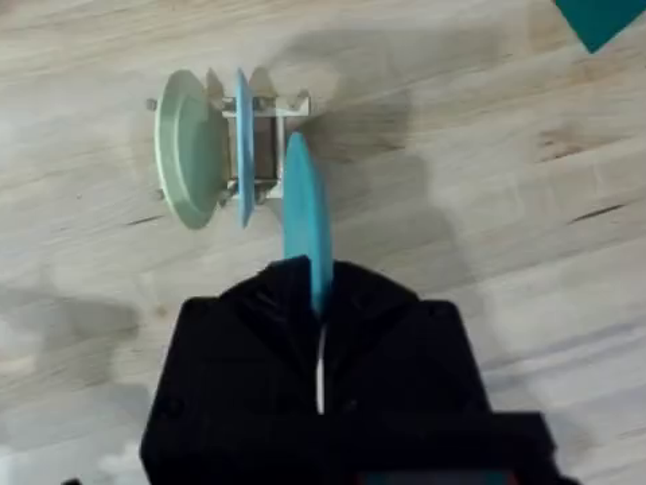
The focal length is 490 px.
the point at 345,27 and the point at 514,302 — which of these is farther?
the point at 514,302

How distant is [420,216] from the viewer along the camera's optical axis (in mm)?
441

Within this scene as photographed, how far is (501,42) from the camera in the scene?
415mm

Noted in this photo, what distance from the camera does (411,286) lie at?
454mm

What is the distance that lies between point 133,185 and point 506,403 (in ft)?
1.322

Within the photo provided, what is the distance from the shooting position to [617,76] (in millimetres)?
425

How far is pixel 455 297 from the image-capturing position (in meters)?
0.458

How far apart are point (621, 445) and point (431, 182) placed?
1.078 ft

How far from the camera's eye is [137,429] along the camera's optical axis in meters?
0.470

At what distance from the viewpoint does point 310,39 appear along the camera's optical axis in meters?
0.409

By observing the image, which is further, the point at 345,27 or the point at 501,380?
the point at 501,380

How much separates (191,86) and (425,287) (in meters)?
0.264

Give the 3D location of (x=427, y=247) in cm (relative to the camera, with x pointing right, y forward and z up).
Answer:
(9.4, 44.7, -0.4)

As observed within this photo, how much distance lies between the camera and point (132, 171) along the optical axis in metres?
0.423

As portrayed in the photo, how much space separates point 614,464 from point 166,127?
0.524 metres

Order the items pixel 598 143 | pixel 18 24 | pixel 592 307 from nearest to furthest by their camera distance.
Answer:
pixel 18 24, pixel 598 143, pixel 592 307

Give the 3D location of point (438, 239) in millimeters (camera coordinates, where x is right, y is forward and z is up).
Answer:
(103, 446, 3)

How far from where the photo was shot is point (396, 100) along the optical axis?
1.381 feet

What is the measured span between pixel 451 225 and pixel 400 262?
56 millimetres

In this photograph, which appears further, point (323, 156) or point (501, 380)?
point (501, 380)

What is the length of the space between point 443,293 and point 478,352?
0.069m

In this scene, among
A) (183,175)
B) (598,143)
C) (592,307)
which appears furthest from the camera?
(592,307)

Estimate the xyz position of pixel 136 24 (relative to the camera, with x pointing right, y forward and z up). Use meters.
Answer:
(-0.154, 0.401, 0.180)
